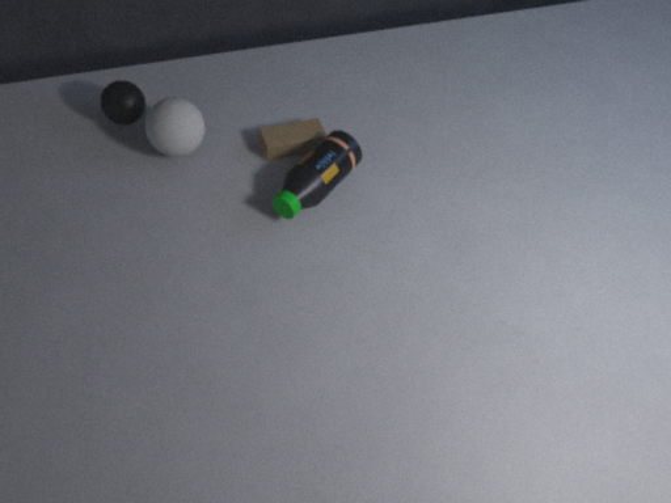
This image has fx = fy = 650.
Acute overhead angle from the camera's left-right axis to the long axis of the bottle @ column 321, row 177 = 55°
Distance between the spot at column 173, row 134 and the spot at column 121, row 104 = 8 centimetres
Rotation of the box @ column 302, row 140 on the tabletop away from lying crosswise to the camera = 21°
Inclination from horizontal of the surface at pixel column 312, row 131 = 2°
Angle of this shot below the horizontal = 54°
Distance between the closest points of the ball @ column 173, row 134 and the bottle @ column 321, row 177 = 11 centimetres
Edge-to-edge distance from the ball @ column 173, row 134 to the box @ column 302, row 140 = 6 centimetres
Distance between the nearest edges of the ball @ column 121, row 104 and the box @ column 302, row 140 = 14 centimetres
